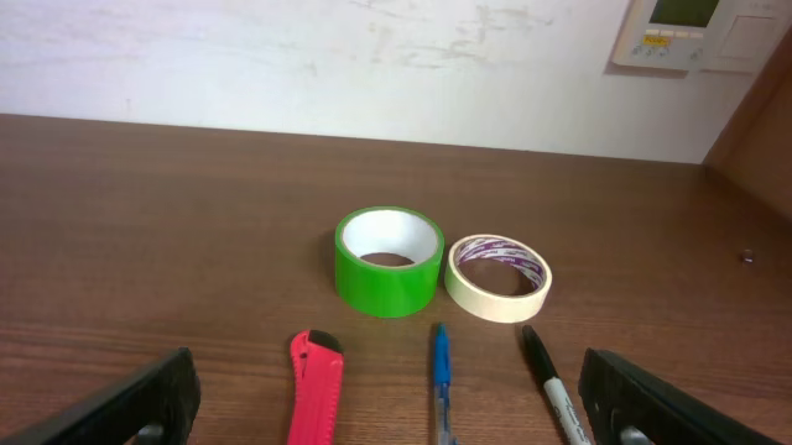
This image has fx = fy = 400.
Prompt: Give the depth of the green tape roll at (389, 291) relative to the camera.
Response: 30.6 centimetres.

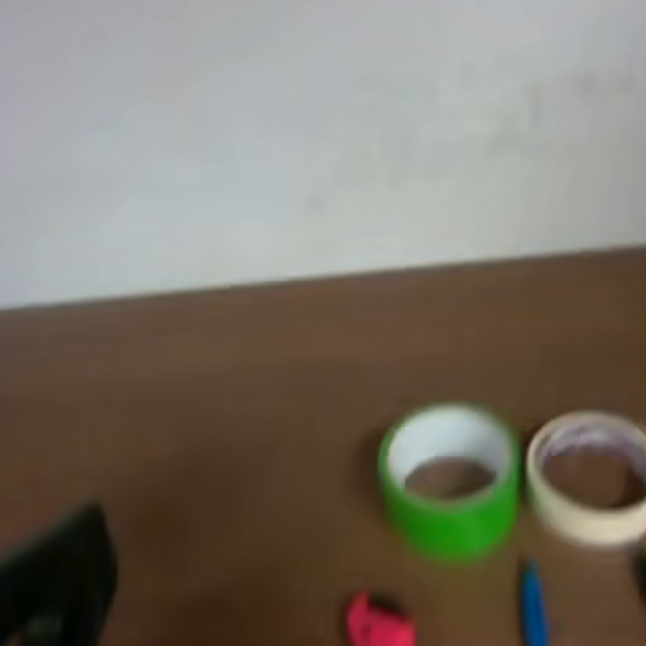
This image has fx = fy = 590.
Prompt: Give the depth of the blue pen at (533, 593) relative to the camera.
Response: 34.4 centimetres.

